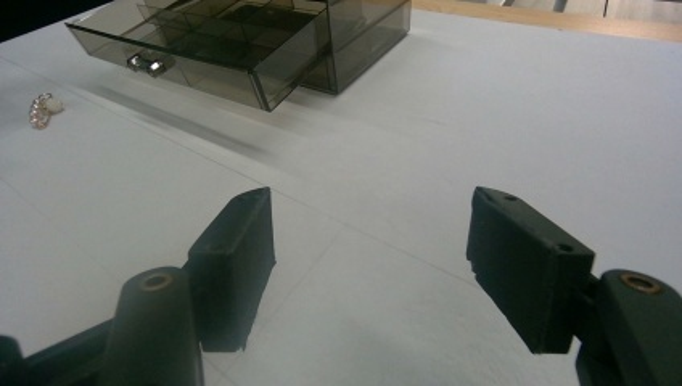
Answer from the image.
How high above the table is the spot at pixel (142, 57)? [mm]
47 mm

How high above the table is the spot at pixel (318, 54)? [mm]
40 mm

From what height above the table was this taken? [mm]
154 mm

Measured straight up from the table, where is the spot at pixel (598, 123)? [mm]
0 mm

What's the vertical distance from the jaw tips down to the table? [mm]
67 mm

